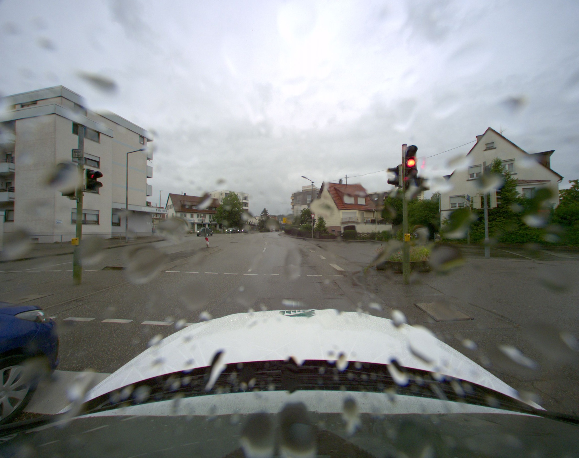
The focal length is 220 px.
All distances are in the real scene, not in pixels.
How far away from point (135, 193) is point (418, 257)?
34.9 m

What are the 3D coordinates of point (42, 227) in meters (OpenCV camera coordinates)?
(-23.45, 0.00, 20.22)

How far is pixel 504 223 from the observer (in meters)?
18.0

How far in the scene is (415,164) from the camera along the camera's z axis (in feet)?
17.2

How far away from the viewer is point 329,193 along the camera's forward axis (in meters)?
34.5

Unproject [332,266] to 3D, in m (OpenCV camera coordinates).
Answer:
(1.52, 1.53, 8.59)

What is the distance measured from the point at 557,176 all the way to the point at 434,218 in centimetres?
1085

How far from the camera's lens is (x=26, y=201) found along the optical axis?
2073 cm

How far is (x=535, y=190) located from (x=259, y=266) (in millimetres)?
25115

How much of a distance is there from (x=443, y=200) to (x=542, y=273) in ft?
66.9

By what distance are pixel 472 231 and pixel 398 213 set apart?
19.5 meters

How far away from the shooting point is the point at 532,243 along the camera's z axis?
17022 mm

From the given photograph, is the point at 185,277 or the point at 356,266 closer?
the point at 185,277

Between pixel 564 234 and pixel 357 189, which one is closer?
pixel 564 234

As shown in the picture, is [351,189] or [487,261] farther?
[351,189]

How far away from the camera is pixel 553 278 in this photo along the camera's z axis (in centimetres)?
529

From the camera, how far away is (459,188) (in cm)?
2254

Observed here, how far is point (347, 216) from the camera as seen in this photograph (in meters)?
33.0

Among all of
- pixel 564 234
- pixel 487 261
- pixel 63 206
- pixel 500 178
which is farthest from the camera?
pixel 63 206

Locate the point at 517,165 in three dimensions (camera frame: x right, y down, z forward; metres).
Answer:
(20.39, -5.58, 19.72)

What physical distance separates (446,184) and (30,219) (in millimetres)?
41721

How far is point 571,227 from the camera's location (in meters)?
15.7

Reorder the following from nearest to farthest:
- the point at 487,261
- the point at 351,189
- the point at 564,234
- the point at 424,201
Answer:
the point at 487,261, the point at 564,234, the point at 424,201, the point at 351,189
